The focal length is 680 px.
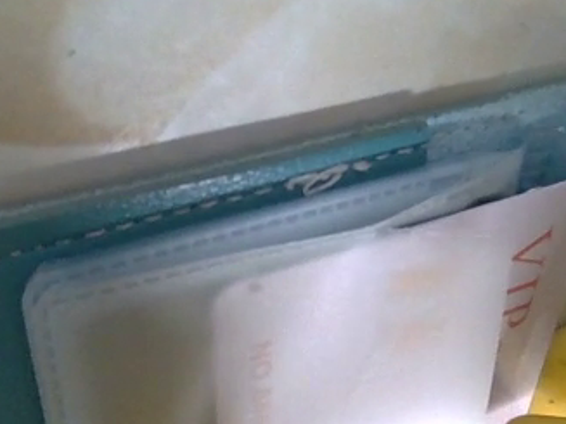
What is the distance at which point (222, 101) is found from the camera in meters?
0.068

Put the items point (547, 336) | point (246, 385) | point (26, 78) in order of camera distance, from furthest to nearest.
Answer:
point (547, 336) → point (246, 385) → point (26, 78)

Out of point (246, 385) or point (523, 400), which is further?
point (523, 400)

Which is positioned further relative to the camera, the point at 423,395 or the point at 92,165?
the point at 423,395

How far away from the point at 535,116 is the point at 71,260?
0.061 meters

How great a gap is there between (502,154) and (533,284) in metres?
0.021

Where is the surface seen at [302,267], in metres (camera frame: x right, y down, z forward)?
(0.002, 0.006, 0.076)

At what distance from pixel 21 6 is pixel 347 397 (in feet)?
0.198

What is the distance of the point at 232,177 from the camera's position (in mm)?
71

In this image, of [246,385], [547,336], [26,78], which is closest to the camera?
[26,78]

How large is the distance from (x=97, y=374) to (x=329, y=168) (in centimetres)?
3.4

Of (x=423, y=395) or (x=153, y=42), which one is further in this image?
(x=423, y=395)

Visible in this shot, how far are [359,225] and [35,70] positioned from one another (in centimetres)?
4.0

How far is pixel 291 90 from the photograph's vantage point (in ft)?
0.237

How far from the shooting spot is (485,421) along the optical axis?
0.355ft

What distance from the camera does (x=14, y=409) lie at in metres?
0.069

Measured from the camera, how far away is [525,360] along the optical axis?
10.6 centimetres

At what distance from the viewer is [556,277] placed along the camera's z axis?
10.0 cm

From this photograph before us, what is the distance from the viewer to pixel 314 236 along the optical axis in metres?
0.077

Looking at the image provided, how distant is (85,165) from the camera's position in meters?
0.063

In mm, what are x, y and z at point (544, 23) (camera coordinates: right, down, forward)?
(31, -22, 87)

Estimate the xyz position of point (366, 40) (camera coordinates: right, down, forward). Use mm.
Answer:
(8, -17, 74)

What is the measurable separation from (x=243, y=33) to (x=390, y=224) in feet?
0.095
